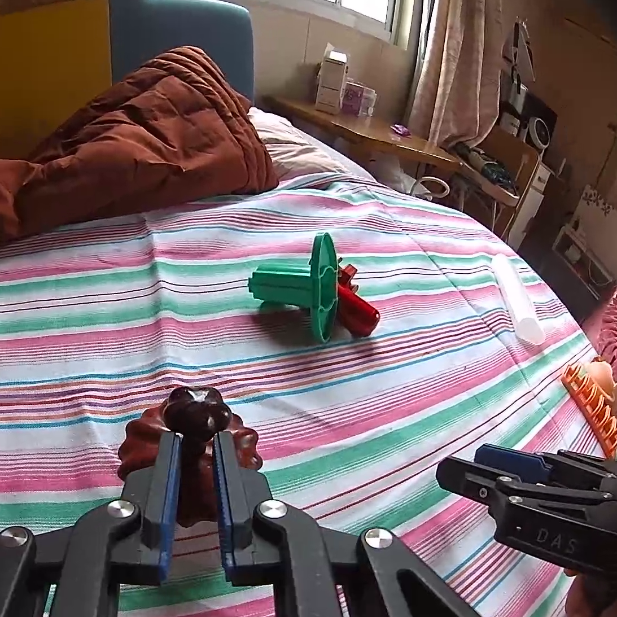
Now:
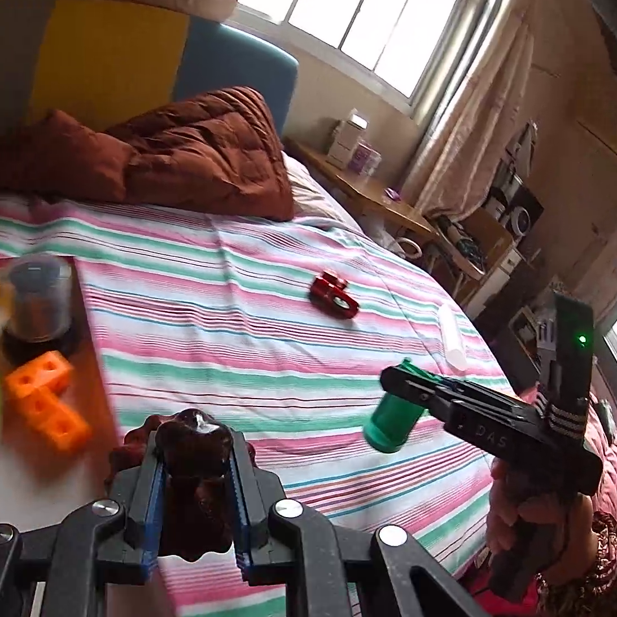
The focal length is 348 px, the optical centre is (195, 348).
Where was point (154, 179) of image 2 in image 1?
[53, 192]
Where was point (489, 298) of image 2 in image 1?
[528, 223]
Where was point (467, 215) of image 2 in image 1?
[484, 137]
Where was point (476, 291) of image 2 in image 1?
[513, 218]
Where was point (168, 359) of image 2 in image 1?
[40, 491]
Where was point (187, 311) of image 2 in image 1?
[83, 394]
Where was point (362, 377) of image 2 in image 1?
[400, 423]
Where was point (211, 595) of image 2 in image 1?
out of view
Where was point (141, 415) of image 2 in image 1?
out of view
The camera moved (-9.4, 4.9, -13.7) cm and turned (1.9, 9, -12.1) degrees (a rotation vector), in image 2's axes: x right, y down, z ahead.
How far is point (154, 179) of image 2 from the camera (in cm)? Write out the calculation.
Same point in image 1: (53, 192)
Lens distortion: too large to triangulate
Estimated depth ≈ 40.7 cm
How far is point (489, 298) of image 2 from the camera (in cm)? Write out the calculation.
Same point in image 1: (528, 223)
Lens distortion: too large to triangulate
Estimated depth ≈ 173.5 cm
